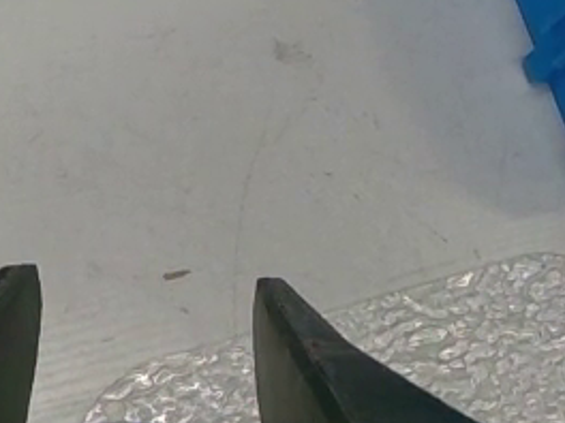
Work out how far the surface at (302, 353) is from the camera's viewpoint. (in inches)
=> The camera is 4.1 inches from the surface at (302, 353).
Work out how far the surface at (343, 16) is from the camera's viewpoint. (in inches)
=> The camera is 17.3 inches from the surface at (343, 16).
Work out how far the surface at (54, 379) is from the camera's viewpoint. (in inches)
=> The camera is 14.0 inches from the surface at (54, 379).
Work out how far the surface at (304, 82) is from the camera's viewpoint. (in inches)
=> The camera is 16.7 inches from the surface at (304, 82).
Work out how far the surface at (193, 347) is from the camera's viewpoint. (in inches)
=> The camera is 14.7 inches from the surface at (193, 347).
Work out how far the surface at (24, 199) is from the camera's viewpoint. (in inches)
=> The camera is 14.7 inches from the surface at (24, 199).
